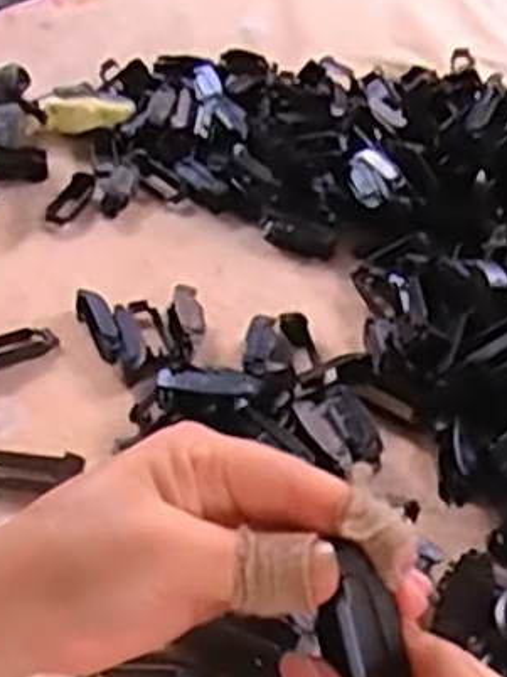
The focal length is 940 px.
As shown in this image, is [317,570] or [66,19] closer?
[317,570]

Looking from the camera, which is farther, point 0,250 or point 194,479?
point 0,250

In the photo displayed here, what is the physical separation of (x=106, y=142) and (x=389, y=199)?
20.7 cm

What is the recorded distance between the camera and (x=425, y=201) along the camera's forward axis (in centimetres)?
60.4

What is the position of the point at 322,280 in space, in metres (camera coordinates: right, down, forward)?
(0.041, -0.034, 0.585)

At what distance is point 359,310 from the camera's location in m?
0.569

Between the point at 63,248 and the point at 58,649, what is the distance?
0.350 m

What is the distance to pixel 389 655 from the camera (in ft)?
0.881

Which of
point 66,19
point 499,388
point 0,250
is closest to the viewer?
point 499,388

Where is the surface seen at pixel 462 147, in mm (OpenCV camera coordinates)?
(129, -118, 611)

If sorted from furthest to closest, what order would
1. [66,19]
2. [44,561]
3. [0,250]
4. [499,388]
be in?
[66,19]
[0,250]
[499,388]
[44,561]

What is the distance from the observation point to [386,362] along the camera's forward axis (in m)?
0.513

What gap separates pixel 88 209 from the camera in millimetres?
615

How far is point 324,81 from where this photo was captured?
68.3 centimetres

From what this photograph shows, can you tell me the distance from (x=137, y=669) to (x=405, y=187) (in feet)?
1.184

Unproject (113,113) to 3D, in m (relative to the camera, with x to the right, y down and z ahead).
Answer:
(-0.101, -0.160, 0.689)

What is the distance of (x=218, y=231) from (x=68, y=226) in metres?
0.097

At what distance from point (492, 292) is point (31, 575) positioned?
0.323 m

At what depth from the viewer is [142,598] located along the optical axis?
10.11 inches

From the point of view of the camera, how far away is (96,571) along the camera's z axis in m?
0.251

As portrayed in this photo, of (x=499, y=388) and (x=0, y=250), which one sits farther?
(x=0, y=250)

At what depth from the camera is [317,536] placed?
0.854 feet

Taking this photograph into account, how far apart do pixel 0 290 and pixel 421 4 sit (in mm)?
615
